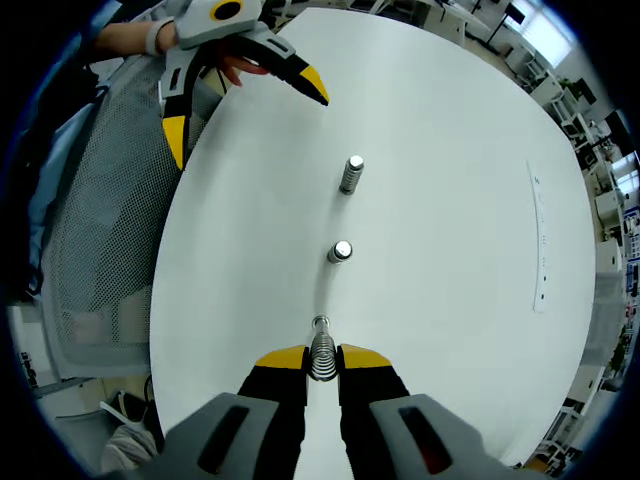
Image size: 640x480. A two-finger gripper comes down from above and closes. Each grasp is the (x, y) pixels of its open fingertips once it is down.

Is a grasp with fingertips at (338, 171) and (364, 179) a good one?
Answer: Yes

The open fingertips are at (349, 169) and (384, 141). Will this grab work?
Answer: No

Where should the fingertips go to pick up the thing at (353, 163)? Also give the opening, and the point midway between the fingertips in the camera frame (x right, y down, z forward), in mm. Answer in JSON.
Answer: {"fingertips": [[333, 172], [368, 184]], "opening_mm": 36, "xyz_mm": [26, -68, 196]}

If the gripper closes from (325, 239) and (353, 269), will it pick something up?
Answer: Yes

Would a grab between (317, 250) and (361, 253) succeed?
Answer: Yes

